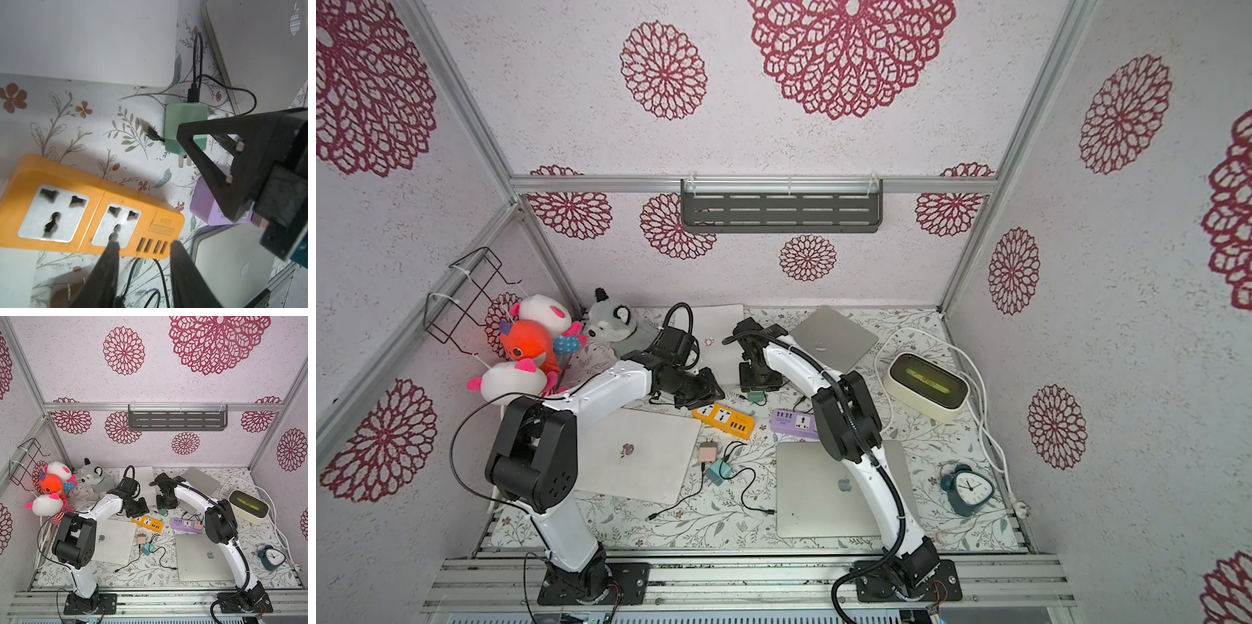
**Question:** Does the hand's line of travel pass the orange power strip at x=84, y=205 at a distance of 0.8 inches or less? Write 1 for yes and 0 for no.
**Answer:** 0

